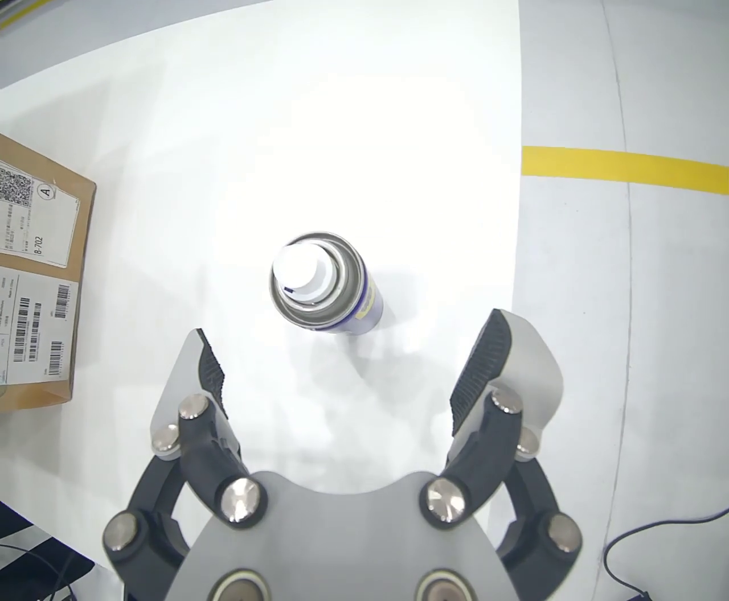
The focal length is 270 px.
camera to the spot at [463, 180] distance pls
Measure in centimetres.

About 21.3 cm.

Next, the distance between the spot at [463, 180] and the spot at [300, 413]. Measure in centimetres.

About 22.3 cm.

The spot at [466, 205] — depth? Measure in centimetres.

About 21.1 cm.

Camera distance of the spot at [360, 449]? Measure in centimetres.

About 20.5 cm.

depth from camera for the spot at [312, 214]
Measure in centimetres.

About 23.3 cm.

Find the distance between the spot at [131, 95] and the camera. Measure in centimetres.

About 28.7 cm.

